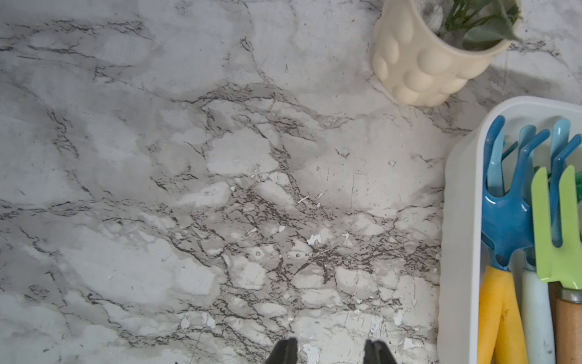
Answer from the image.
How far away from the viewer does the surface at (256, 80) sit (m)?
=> Roughly 0.260 m.
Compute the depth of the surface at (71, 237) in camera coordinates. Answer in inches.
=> About 9.4 in from the camera.
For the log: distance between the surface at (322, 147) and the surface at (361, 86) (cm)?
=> 6.9 cm or so.
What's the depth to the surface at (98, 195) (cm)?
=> It's about 24.3 cm away.
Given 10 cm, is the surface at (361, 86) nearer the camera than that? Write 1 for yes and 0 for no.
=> 0
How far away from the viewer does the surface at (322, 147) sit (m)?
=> The surface at (322, 147) sits about 0.251 m away.
